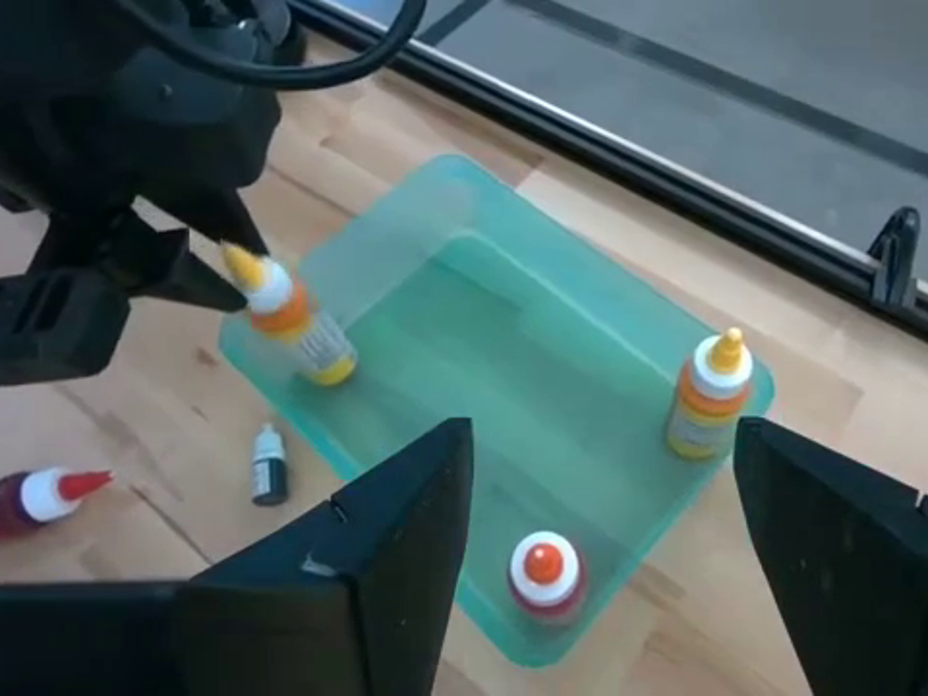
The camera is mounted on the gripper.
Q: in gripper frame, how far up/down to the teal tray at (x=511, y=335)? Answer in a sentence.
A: Move the gripper 3.3 inches down.
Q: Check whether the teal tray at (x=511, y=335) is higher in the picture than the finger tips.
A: Yes.
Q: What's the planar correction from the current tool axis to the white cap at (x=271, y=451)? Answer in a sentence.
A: Move the gripper 7.1 inches to the left and 5.2 inches down.
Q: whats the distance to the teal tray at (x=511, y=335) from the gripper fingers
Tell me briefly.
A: About 12.3 inches from the teal tray at (x=511, y=335).
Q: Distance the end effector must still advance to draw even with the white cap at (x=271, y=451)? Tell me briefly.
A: Approximately 8.9 inches.
